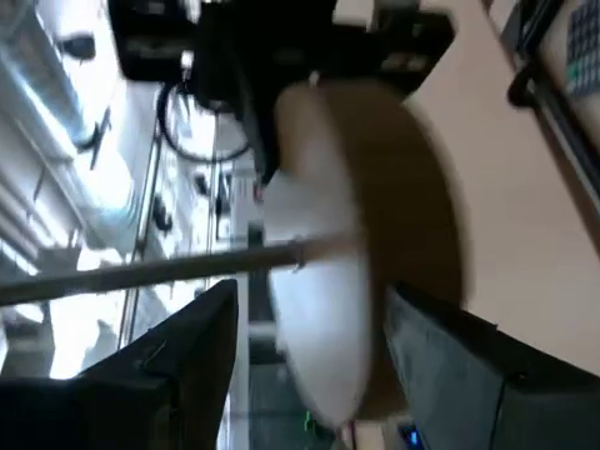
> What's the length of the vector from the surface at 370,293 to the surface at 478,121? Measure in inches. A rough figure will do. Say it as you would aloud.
Thirty-seven inches.
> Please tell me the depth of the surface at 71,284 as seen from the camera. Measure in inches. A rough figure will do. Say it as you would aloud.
Six inches.
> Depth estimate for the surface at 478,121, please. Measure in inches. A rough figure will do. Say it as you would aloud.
Thirty-seven inches.
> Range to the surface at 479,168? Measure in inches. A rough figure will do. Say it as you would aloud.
Thirty-seven inches.
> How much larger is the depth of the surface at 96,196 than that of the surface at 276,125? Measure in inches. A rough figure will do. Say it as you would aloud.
One hundred thirty-four inches.
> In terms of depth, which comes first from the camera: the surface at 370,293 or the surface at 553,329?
The surface at 370,293.
